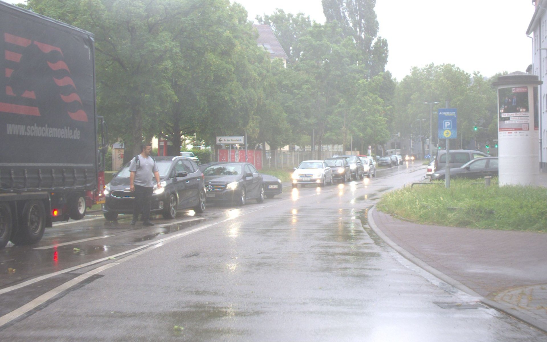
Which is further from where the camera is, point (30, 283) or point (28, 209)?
point (28, 209)

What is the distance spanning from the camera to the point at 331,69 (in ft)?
244

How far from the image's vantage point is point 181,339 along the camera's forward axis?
26.6 ft

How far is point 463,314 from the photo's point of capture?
9.81 m

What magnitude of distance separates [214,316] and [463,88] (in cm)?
333

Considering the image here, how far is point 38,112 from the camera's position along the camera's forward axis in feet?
56.0

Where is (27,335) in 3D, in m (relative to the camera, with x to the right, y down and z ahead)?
(-2.01, 1.37, 8.02)

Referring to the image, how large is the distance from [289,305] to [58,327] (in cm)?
258

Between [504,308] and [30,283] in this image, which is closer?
[504,308]

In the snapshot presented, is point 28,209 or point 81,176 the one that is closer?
point 28,209

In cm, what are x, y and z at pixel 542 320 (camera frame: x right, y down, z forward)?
(262, 146, 943)

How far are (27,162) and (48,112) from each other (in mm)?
1225

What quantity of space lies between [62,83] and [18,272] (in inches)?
244

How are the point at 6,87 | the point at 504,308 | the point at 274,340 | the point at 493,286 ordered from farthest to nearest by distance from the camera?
the point at 6,87 → the point at 493,286 → the point at 504,308 → the point at 274,340

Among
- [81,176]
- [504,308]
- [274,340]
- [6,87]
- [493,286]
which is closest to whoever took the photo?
[274,340]

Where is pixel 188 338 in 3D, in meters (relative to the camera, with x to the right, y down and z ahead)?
(-0.69, 1.42, 8.13)

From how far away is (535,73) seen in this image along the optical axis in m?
9.68

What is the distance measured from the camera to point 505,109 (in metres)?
9.71

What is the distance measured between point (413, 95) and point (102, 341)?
403 centimetres

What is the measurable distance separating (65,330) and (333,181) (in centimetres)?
4309

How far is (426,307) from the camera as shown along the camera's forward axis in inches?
402

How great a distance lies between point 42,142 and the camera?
56.5 feet

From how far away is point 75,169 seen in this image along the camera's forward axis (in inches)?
734
